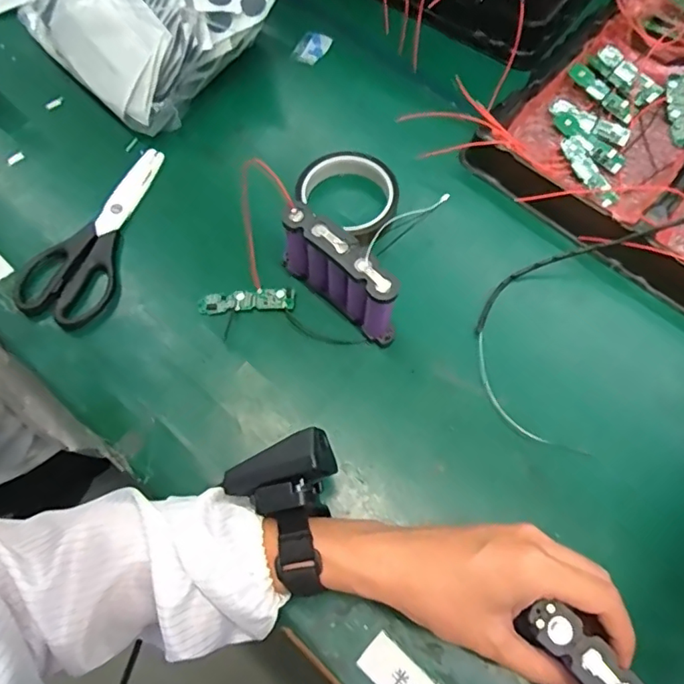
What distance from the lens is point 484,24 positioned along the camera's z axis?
590 millimetres

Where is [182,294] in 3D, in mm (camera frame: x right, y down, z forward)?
(-139, -41, 467)

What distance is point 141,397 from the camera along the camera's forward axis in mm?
432

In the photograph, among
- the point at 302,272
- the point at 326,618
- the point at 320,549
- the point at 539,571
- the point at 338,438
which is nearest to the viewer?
the point at 539,571

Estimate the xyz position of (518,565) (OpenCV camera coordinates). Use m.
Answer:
(0.098, 0.125, 0.299)

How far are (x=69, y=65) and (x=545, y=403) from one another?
58.4cm

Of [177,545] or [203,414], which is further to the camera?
[203,414]

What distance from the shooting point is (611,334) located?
454 millimetres

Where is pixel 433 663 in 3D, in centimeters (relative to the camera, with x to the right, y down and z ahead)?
(6.1, 21.5, 35.9)

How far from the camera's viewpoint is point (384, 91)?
0.570m

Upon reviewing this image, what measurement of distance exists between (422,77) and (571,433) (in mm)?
389

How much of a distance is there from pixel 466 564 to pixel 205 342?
10.60 inches

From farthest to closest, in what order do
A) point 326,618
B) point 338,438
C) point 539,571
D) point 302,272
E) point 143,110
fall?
1. point 143,110
2. point 302,272
3. point 338,438
4. point 326,618
5. point 539,571

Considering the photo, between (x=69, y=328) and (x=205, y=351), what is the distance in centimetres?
11.8

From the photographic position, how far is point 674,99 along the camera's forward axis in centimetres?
54.6

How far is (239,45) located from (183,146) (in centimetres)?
11.7

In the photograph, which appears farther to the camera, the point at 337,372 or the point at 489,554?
the point at 337,372

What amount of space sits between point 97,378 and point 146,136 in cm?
25.6

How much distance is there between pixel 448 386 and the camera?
0.433 m

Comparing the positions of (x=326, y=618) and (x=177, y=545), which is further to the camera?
(x=326, y=618)

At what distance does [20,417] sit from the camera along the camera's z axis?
66.5 cm

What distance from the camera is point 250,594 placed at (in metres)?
0.317

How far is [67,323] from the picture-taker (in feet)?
1.489
